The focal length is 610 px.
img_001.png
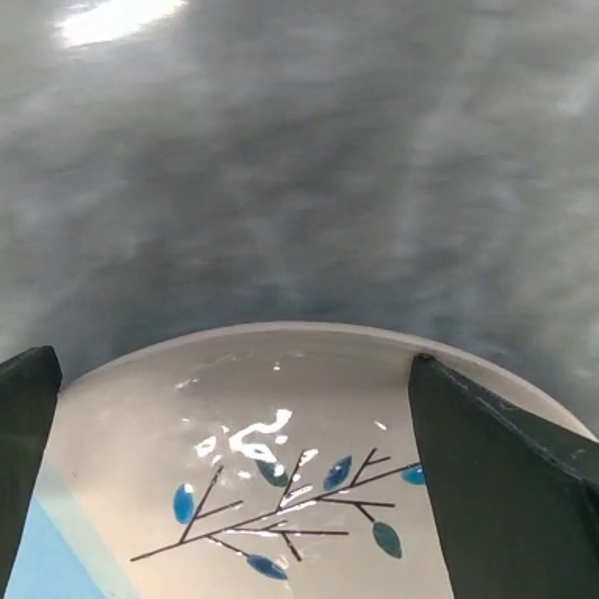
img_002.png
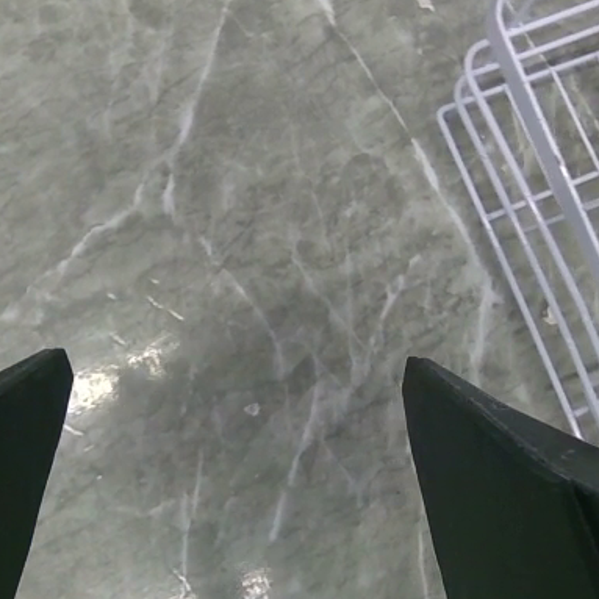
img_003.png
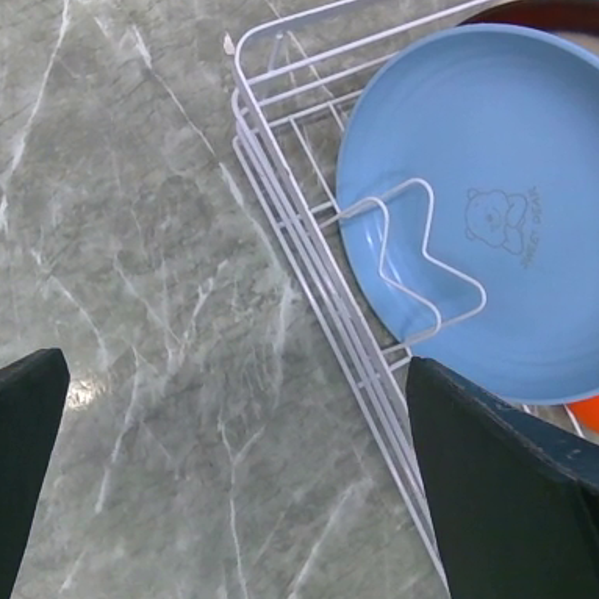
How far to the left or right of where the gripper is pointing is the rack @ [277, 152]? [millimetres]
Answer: 13 millimeters to the right
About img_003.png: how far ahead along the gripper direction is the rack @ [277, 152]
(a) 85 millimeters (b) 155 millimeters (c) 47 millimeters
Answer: (b) 155 millimeters
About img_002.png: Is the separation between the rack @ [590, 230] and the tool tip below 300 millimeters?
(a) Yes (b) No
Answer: (a) Yes
